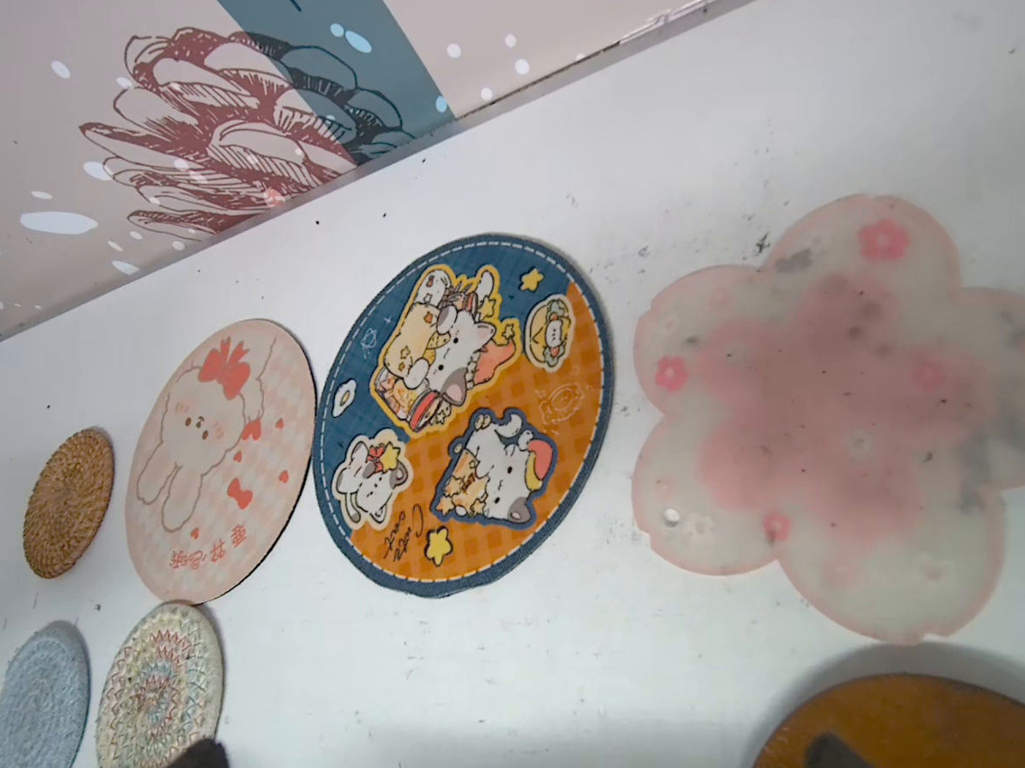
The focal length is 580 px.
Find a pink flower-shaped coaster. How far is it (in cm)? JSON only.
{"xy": [866, 394], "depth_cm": 21.2}
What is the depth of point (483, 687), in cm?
25.1
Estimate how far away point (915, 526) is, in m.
0.194
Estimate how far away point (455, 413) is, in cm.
29.7
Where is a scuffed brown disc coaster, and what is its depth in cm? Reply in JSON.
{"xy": [946, 767], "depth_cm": 16.8}
